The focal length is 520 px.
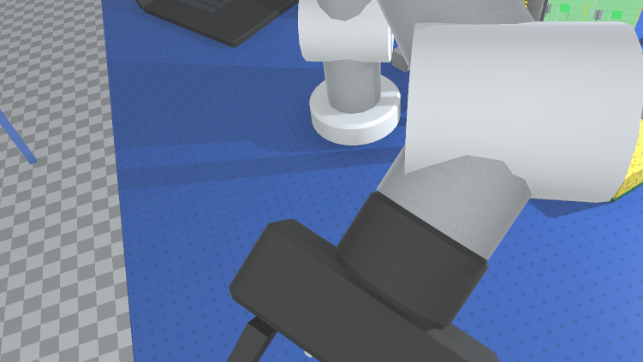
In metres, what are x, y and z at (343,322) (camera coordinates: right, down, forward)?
(0.011, 0.070, 0.258)

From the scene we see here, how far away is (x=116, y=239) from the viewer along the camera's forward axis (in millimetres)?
1536

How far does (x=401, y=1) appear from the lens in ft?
0.95

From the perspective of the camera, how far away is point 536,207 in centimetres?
56.8

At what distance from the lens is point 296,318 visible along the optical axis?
0.26m

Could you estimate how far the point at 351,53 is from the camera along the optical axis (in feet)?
1.89

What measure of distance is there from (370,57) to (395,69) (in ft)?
0.62

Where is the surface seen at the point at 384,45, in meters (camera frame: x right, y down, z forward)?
(0.066, -0.144, 0.558)

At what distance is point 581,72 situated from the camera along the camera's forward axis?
228mm

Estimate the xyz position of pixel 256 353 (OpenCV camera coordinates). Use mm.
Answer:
(-34, 91, 272)

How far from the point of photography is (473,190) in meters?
0.24

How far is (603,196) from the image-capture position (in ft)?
0.82

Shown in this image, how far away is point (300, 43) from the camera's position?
0.57 meters

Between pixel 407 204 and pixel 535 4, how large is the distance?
1.974 feet

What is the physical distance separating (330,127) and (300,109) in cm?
9.2

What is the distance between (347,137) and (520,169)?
0.41 meters
